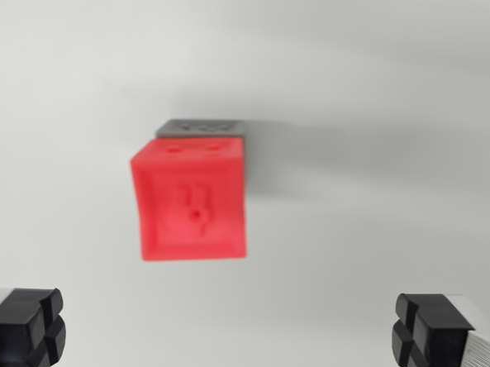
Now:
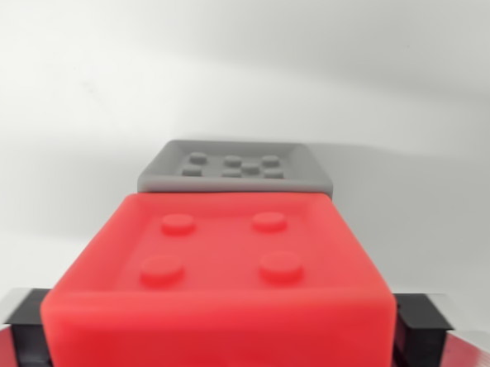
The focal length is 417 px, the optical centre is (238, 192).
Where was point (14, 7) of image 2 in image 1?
[86, 48]
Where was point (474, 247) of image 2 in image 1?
[343, 177]
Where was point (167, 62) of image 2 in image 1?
[168, 76]
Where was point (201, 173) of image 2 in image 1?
[185, 132]
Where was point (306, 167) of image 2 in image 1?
[239, 129]
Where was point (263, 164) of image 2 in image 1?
[219, 129]
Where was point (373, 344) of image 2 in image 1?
[241, 177]
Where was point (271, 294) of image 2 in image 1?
[204, 159]
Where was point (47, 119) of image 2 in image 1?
[103, 108]
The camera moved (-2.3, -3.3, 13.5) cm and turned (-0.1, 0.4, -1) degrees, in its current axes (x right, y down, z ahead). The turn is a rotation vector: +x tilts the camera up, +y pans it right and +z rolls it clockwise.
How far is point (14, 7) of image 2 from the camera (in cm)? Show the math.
Match in image 1: (86, 48)
Lens distortion: small
With the camera's turn undone = (86, 48) rotated by (0.1, -0.4, 1) degrees = (85, 44)
Parallax in x = 85 − 14 = 71 px
Pixels from centre = 85 − 238 = -153 px
Depth = (focal length × move right − pixels from centre × move ahead) ÷ parallax = (417 × (-2.3) − (-153) × 13.5) ÷ 71 = (-959.1 − (-2065.5)) ÷ 71 = 1106.4 ÷ 71 = 15.6 cm
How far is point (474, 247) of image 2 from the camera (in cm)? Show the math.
Match in image 1: (343, 177)
Lens distortion: small
With the camera's turn undone = (343, 177) rotated by (0.1, -0.4, 1) degrees = (340, 178)
Parallax in x = 340 − 474 = -134 px
Pixels from centre = 340 − 238 = 102 px
Depth = (focal length × move right − pixels from centre × move ahead) ÷ parallax = (417 × (-2.3) − 102 × 13.5) ÷ (-134) = (-959.1 − 1377) ÷ (-134) = -2336.1 ÷ (-134) = 17.4 cm
